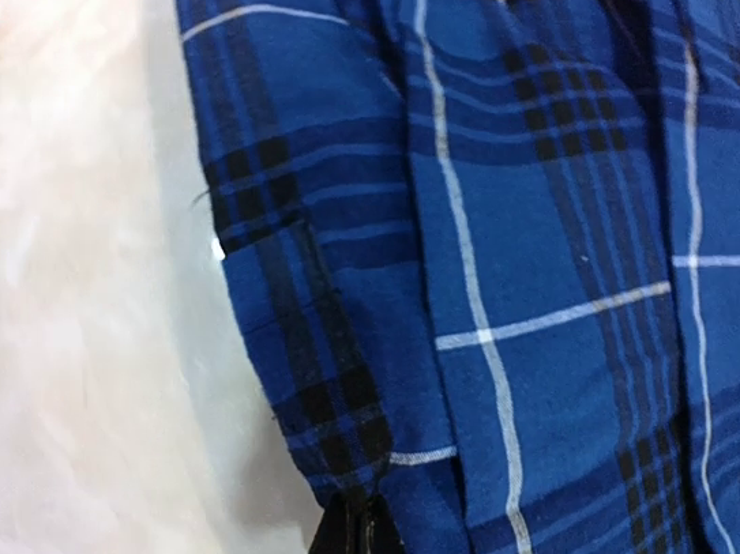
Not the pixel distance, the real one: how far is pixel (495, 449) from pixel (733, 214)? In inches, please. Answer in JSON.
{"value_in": 4.4}
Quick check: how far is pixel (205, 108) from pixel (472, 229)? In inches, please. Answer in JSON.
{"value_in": 3.1}
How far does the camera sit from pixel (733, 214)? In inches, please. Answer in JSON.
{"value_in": 4.8}
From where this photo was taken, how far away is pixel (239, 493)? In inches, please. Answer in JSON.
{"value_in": 4.8}
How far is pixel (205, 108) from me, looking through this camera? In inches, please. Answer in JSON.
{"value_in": 4.6}
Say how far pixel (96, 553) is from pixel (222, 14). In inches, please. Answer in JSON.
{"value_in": 6.8}
